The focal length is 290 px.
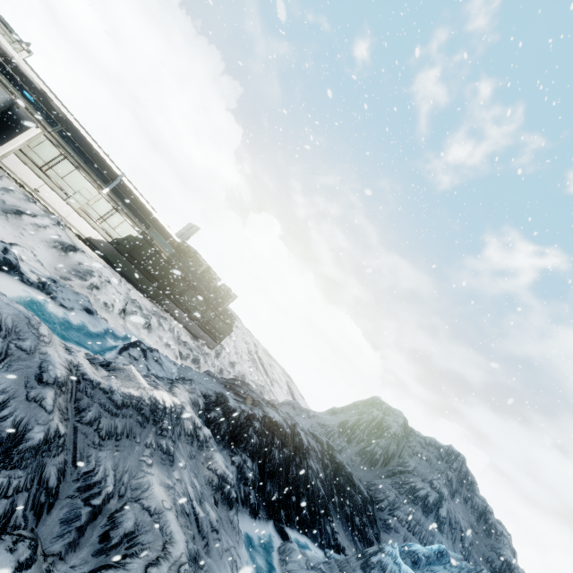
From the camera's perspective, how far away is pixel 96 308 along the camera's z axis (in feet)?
44.0

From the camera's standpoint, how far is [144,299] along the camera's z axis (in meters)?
20.1

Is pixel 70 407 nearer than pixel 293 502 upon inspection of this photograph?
Yes

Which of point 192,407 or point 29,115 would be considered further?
point 29,115

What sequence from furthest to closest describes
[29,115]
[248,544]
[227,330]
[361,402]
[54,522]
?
[361,402] → [227,330] → [29,115] → [248,544] → [54,522]

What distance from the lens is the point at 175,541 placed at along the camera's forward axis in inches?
208

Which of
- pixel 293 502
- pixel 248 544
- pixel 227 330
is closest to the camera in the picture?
pixel 248 544

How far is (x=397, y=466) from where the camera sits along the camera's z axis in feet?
92.7

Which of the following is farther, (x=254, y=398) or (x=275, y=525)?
(x=254, y=398)

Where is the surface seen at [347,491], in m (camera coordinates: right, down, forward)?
(4.31, 14.38, 20.14)

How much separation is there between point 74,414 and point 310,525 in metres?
13.6

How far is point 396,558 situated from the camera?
991cm

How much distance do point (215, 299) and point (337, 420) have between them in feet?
68.4

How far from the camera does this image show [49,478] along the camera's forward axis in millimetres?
4309

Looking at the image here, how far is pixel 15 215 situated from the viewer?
12.5 m

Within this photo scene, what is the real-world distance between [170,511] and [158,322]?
1365 centimetres

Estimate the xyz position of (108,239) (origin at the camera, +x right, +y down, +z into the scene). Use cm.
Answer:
(-1138, -301, 1834)

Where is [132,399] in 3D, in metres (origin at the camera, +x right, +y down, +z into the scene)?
(-3.55, 2.62, 6.62)

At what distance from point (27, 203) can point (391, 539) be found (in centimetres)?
3066

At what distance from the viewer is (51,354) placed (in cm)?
543

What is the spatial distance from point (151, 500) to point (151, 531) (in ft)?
1.77

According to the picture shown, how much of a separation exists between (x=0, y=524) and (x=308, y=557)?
1104cm

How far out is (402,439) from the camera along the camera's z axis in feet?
103
